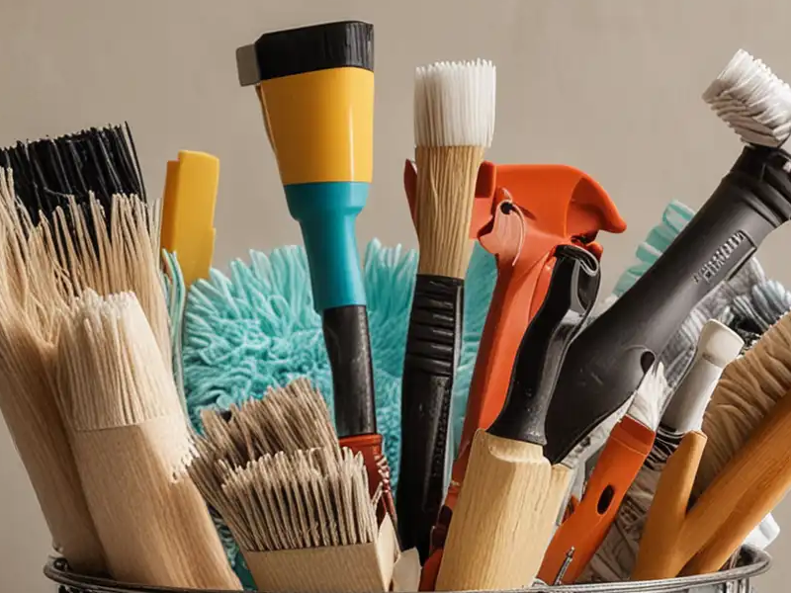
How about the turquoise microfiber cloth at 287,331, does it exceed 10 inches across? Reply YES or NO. NO.
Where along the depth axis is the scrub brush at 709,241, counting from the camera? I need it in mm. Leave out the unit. 1070
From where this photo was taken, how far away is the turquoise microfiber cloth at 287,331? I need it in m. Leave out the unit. 1.176
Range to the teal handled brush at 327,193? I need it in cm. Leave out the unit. 110.3
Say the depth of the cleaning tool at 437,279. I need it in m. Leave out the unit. 1.106
